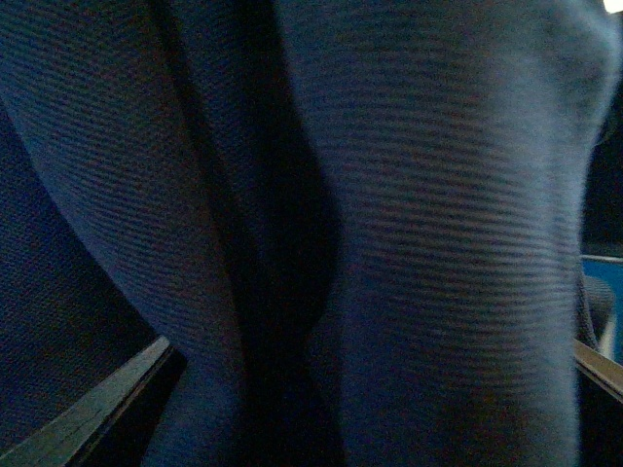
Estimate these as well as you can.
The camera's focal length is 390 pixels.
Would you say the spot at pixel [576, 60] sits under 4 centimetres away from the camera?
Nope
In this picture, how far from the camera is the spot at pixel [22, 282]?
8.7 centimetres
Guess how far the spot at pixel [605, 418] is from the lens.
6.9 centimetres
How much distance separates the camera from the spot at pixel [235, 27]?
6.8 centimetres
